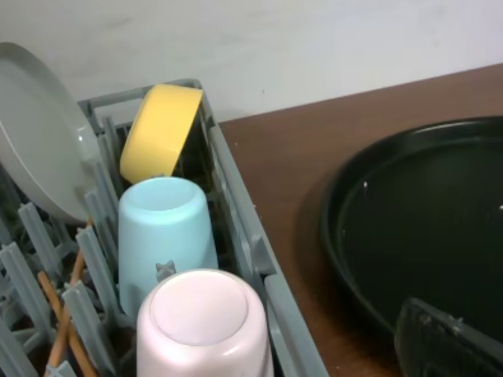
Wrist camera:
### Robot, is the blue cup under 20 cm from your finger tips?
yep

